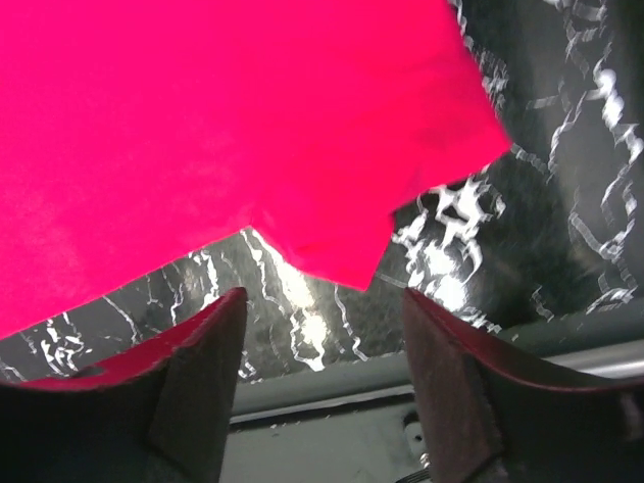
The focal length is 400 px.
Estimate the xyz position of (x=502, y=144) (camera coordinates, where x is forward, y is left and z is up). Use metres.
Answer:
(0.227, -0.103, 0.055)

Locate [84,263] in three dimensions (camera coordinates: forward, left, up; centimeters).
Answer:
(31.8, 19.0, -1.8)

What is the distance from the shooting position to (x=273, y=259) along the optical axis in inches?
11.36

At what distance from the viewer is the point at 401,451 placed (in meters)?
0.315

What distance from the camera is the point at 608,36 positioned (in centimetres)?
20.9

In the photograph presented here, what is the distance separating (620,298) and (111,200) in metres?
0.355

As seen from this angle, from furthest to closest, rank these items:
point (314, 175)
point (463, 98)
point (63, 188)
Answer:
1. point (63, 188)
2. point (314, 175)
3. point (463, 98)

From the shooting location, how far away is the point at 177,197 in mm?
284

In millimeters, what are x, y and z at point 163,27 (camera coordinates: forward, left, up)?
(250, 99, 134)

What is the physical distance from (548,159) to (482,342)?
0.185 metres

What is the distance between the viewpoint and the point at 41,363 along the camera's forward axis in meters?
0.366

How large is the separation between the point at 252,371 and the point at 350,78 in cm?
23.1

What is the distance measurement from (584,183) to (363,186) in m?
0.130

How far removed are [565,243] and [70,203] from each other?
1.146 feet

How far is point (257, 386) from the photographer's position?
1.076ft

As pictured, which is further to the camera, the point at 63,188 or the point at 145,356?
the point at 63,188

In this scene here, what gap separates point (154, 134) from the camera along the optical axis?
0.273 m

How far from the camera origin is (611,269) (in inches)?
9.66

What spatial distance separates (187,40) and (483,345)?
250mm

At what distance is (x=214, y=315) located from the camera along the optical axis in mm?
115

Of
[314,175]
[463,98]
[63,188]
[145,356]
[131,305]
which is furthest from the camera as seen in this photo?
[131,305]

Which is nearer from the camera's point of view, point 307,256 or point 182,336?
point 182,336

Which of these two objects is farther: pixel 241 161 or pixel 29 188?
pixel 29 188
